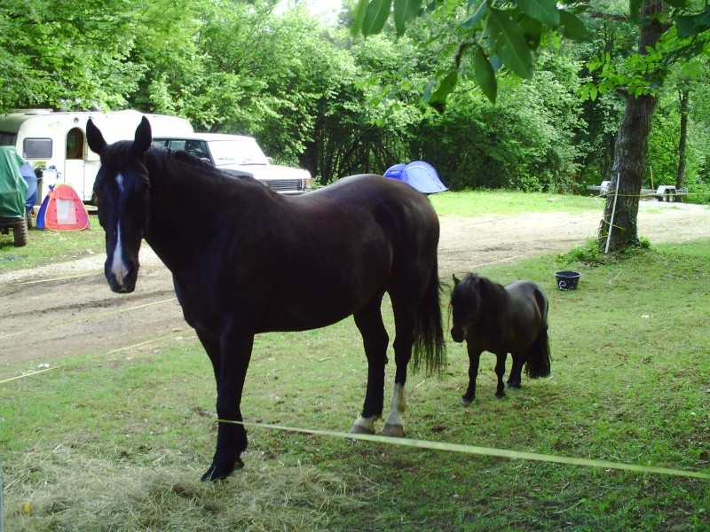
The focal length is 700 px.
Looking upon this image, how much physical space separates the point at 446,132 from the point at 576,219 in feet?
31.5

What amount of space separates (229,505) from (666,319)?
19.4ft

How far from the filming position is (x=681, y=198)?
27.9 m

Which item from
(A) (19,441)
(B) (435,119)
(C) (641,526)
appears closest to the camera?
(C) (641,526)

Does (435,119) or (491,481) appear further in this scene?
(435,119)

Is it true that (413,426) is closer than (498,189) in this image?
Yes

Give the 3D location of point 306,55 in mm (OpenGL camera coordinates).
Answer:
(-1717, 7480, -24938)

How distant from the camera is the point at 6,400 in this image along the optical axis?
5508 mm

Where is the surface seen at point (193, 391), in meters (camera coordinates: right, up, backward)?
(-1.32, -1.03, -5.76)

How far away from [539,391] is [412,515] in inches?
90.3

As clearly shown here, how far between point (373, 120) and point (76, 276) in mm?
6387

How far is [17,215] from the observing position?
1305cm

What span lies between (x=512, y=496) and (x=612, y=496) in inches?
19.6

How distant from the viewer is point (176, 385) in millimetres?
5945

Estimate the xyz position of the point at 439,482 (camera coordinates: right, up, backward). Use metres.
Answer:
(0.47, -1.21, -3.92)

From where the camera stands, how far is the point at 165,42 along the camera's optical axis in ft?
62.5

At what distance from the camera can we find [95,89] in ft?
52.1

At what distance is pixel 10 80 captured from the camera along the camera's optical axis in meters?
13.8

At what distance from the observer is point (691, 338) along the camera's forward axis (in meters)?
6.83

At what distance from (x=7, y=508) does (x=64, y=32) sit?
13960 millimetres

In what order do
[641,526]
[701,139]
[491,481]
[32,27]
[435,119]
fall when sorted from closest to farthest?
[641,526] < [491,481] < [32,27] < [435,119] < [701,139]

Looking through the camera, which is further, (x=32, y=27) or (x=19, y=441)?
(x=32, y=27)

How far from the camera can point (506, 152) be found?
89.5ft
